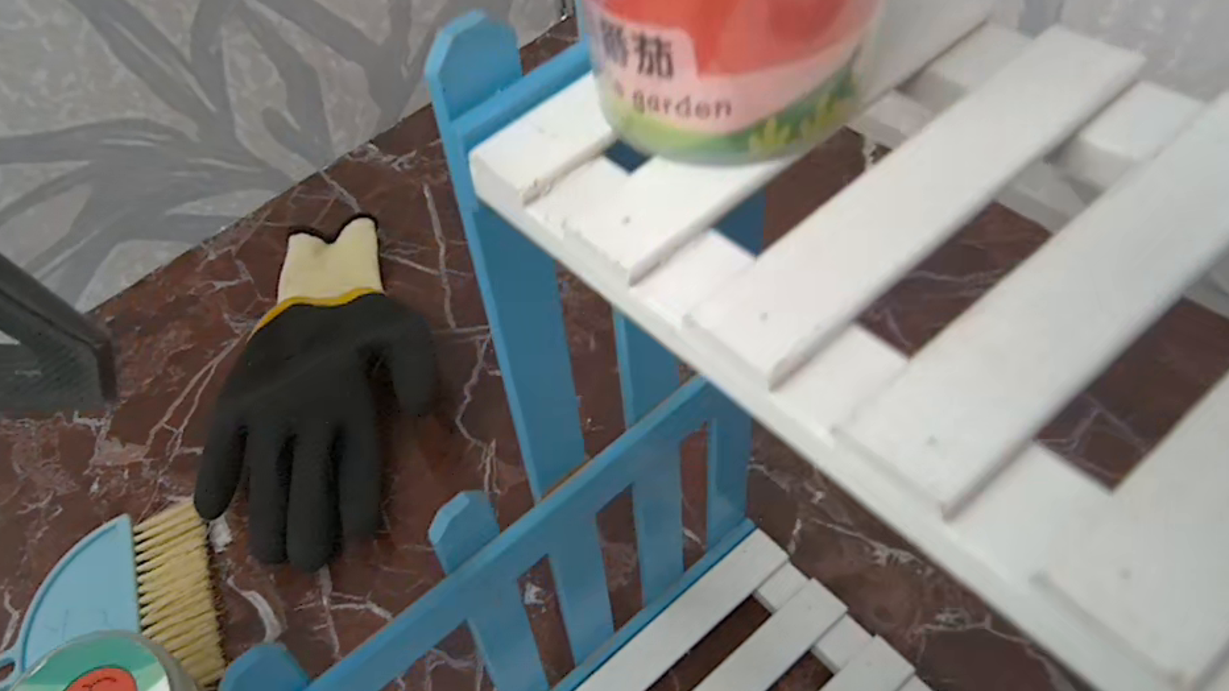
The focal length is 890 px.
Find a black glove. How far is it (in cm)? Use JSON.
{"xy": [315, 416], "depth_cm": 48.8}
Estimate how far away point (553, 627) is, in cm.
42.0
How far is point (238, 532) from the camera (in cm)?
48.3
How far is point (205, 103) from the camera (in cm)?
66.3
